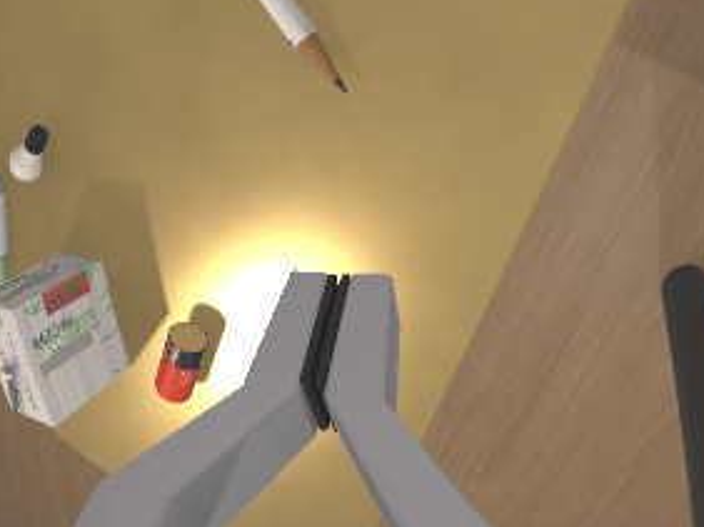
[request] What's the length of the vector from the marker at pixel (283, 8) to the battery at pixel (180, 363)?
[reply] 21.6 centimetres
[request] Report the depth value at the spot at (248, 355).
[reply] 38.0 centimetres
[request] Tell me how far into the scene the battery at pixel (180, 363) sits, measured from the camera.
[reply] 37.2 centimetres
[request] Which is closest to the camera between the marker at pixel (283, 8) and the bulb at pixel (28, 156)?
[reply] the marker
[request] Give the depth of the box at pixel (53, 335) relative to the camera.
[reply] 36.6 centimetres
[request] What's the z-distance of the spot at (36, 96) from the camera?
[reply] 37.9 centimetres
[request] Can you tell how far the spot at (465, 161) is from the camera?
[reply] 27.9 centimetres
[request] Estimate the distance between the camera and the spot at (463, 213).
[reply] 29.0 centimetres
